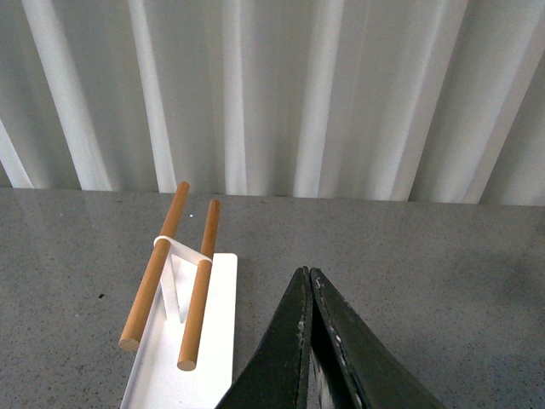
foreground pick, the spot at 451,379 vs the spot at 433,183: The spot at 451,379
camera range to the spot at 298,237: 23.1 inches
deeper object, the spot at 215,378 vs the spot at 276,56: The spot at 276,56
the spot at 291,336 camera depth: 2.7 inches
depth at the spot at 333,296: 3.3 inches
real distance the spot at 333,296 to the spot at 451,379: 15.0 inches
